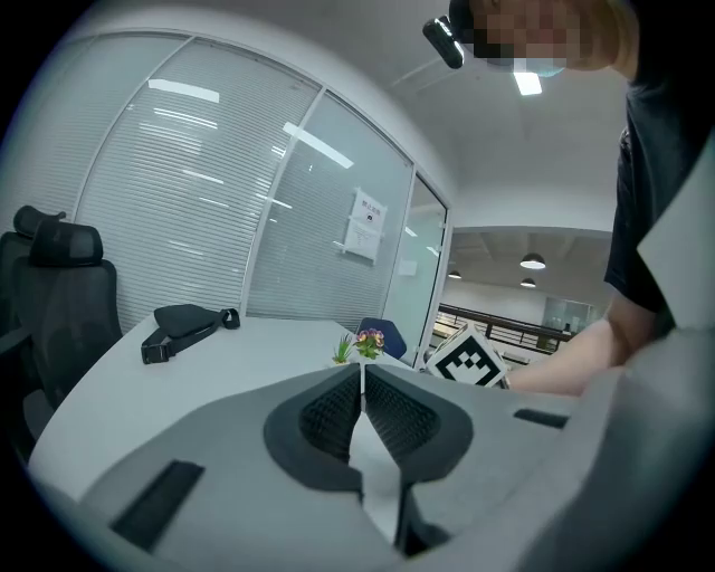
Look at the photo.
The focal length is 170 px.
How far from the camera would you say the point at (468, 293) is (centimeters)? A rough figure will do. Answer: 446
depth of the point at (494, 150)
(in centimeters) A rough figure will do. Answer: 167
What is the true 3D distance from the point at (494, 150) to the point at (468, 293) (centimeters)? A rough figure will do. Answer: 378
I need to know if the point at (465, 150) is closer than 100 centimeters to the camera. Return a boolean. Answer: false
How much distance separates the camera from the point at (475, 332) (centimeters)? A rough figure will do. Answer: 15
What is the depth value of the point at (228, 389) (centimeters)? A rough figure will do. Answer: 29
